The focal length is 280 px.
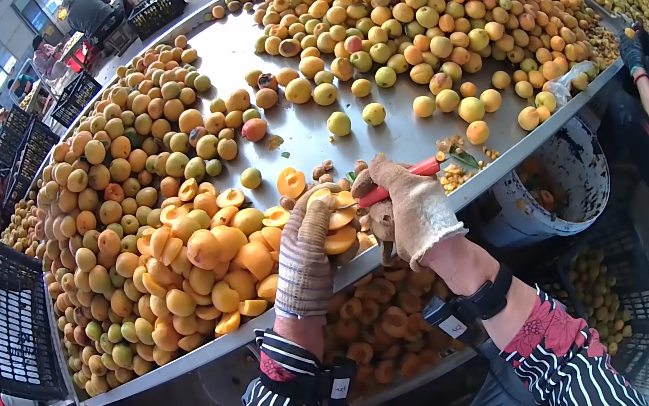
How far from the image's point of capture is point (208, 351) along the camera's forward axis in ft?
1.15

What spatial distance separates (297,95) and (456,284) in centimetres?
43.4

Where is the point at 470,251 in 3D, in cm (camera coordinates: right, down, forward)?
(14.1, 4.7, 23.9)

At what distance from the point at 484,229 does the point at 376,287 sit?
392 millimetres

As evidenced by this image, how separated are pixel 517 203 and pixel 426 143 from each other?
229 mm

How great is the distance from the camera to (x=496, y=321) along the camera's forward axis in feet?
0.77

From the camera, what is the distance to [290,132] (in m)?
0.53

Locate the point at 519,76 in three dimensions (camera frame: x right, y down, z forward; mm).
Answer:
(408, -274, 434)

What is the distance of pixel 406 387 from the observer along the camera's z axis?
0.45m

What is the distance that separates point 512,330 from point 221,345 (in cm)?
38.5

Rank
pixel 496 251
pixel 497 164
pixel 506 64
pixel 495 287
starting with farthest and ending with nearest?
pixel 496 251, pixel 506 64, pixel 497 164, pixel 495 287

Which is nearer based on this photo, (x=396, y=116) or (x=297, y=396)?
(x=297, y=396)

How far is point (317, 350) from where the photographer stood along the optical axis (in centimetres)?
28.6

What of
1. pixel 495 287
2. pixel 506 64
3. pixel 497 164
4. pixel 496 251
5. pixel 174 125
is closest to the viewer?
pixel 495 287

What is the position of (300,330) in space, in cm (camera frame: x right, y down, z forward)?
(-2.8, 13.5, 27.1)

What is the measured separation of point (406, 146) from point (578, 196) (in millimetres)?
551

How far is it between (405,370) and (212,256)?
42.1cm

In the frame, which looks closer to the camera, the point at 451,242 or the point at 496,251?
the point at 451,242

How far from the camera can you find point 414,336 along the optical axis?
1.563ft

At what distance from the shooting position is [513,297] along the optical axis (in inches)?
8.71

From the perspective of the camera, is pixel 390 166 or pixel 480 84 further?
pixel 480 84

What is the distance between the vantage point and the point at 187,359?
352mm

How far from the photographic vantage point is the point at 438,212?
9.61 inches
